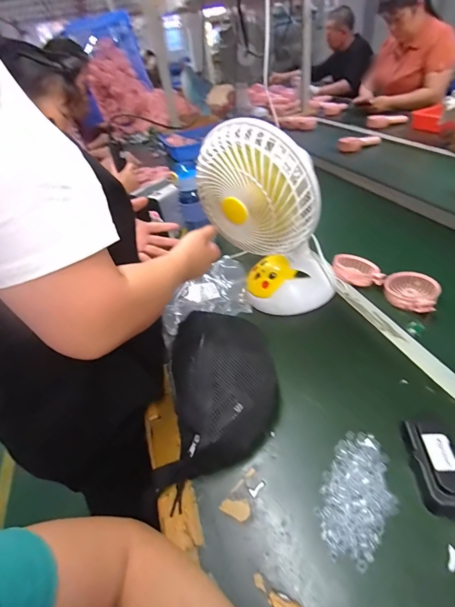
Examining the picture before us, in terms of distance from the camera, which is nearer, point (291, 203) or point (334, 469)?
point (334, 469)

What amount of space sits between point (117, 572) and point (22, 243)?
11.26 inches

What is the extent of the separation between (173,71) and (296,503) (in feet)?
7.46

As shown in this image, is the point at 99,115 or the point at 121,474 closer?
the point at 121,474

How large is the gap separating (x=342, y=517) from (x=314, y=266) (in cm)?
39.9

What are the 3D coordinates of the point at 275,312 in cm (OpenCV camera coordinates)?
(9.0, 1.7, 64.6)

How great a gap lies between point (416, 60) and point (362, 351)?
1.85 metres

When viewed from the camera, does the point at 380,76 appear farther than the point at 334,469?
Yes

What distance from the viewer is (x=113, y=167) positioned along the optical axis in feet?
3.20

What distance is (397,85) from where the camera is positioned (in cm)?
174.3

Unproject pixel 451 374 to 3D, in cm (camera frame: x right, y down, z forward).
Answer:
(32.7, 10.3, 50.0)

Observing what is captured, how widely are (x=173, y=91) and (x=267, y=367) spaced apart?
2.12 m

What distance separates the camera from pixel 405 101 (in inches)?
65.82

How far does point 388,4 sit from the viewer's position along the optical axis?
1.62 metres

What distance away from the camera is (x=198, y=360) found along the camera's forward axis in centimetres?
47.5

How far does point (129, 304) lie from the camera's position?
0.34 m

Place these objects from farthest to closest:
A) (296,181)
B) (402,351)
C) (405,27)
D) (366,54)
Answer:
(366,54)
(405,27)
(402,351)
(296,181)

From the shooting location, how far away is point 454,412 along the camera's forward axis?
460mm

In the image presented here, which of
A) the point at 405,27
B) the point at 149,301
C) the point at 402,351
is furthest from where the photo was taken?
the point at 405,27

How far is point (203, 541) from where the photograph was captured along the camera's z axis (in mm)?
375

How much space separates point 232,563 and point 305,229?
16.66 inches

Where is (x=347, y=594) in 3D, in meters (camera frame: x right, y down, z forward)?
(0.112, 0.273, 0.322)

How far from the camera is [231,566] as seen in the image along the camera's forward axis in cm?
35.0
